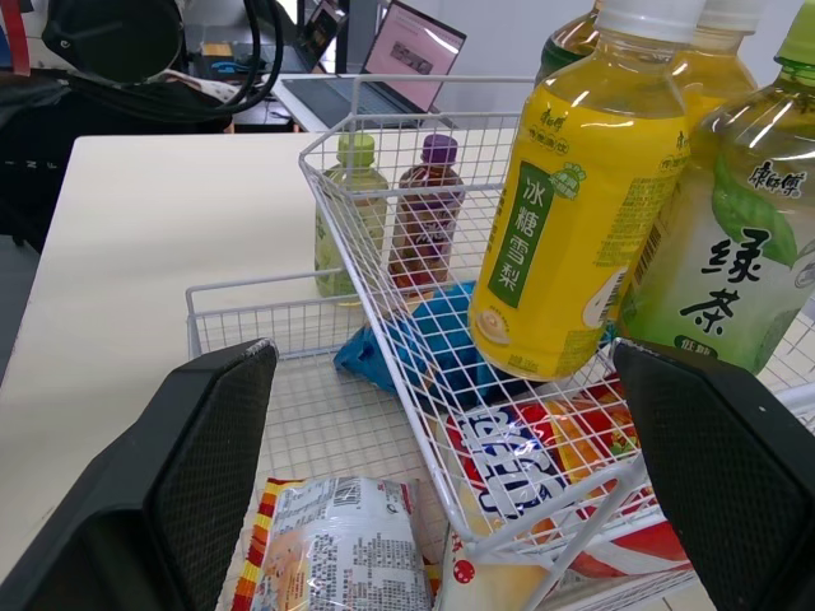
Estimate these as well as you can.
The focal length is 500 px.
Q: Camera-frame coordinates of the laptop (x right, y down, z forward), in cm?
A: (1.1, -60.1, 111.9)
